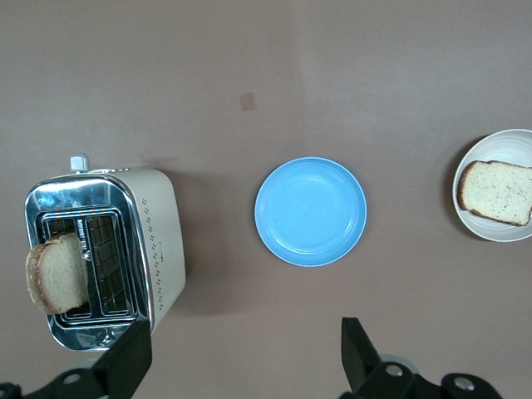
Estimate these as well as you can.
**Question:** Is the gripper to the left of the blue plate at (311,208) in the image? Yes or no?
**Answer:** yes

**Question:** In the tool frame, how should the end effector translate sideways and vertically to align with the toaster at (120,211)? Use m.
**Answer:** 0.182 to the left, 0.029 up

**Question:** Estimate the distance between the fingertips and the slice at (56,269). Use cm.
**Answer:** 35.6

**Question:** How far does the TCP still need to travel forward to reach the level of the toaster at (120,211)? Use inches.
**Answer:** 10.1

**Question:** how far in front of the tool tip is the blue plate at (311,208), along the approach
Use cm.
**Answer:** 42.6

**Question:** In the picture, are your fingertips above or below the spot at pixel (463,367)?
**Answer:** above

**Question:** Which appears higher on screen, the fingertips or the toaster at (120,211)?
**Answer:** the toaster at (120,211)

